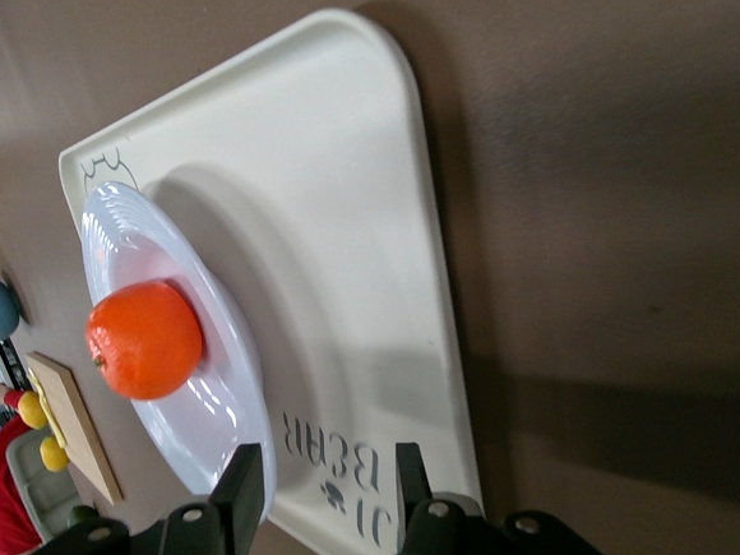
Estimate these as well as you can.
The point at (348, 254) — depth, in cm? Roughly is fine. 20 cm or so.
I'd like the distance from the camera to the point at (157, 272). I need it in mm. Looks like 326 mm.
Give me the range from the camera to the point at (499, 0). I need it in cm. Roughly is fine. That's 13 cm.
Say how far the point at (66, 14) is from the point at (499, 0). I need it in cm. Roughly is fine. It comes to 33 cm.
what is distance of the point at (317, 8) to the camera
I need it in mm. It's 177 mm away.
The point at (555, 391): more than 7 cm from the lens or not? Yep
